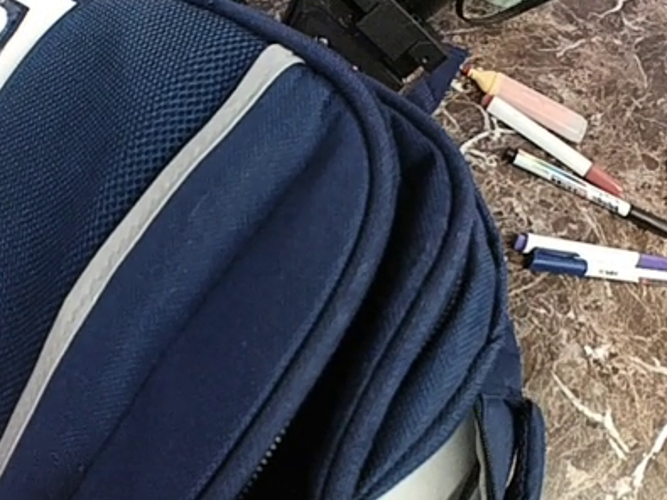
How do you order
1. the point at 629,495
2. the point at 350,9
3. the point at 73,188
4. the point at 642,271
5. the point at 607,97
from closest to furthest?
the point at 73,188
the point at 350,9
the point at 629,495
the point at 642,271
the point at 607,97

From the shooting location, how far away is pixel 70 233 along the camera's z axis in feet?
0.42

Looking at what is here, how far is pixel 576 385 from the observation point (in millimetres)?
321

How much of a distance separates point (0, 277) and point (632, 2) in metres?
0.61

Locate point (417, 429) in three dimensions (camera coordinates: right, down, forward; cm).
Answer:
(1.4, 3.0, 9.2)

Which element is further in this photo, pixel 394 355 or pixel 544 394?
pixel 544 394

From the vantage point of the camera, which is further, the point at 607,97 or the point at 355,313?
the point at 607,97

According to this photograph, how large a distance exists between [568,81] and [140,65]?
39.8 centimetres

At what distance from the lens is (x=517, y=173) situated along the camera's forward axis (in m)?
0.39

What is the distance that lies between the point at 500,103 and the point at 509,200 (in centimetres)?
7.6

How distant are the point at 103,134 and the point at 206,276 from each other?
50mm

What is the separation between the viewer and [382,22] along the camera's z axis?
0.835 ft

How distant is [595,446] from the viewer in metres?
0.30

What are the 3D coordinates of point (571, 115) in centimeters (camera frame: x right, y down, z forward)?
(17.9, -9.9, 40.2)

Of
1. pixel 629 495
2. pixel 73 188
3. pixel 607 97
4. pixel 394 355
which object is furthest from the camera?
pixel 607 97

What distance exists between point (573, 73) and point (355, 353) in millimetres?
431

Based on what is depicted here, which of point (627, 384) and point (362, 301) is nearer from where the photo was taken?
point (362, 301)

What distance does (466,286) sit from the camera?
10.3 cm

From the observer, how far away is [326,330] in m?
0.10

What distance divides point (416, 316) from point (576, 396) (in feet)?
0.88

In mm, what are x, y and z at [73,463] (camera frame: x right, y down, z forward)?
(-55, 46, 109)

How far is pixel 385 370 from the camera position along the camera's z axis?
0.09 metres

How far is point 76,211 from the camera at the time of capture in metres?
0.13
